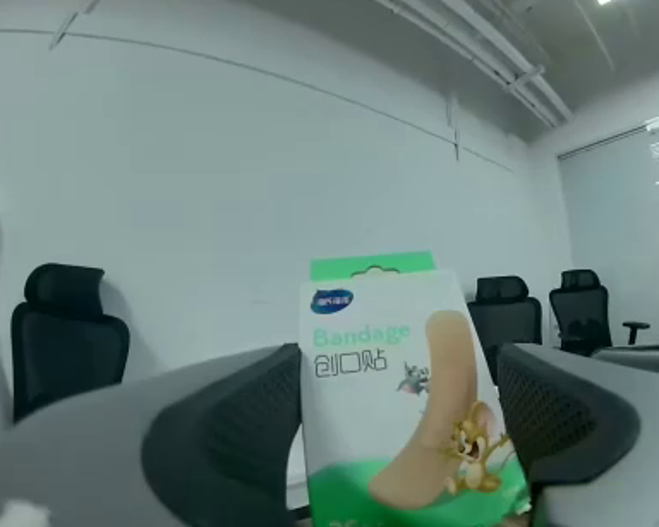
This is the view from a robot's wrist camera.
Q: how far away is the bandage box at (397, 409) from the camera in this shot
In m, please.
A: Approx. 0.08 metres
